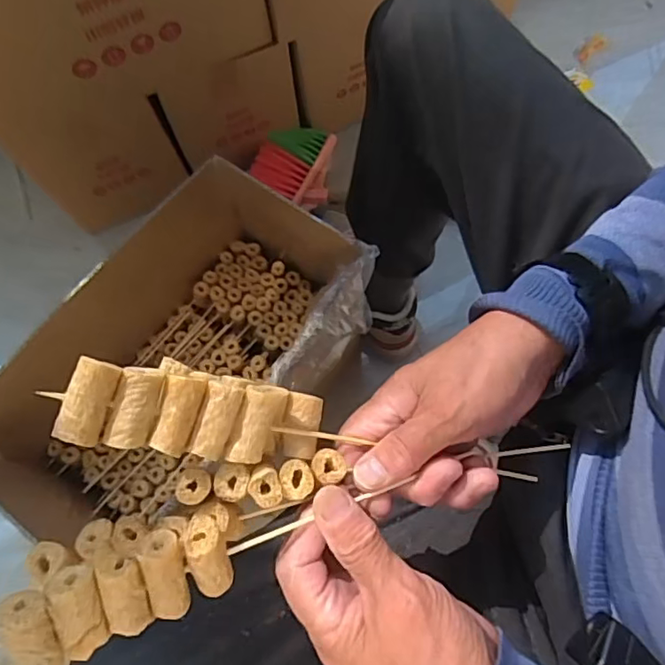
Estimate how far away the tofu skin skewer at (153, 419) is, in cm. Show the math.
Edge pixels: (61, 409), (375, 443)
Actual span ≈ 16.8 cm
Span in the image = √((375 − 61)² + (443 − 409)²) = 316 px
Focal length ≈ 560 px
Distance from the camera = focal length × actual span / span in the image = 560 × 16.8 / 316 = 29.8 cm
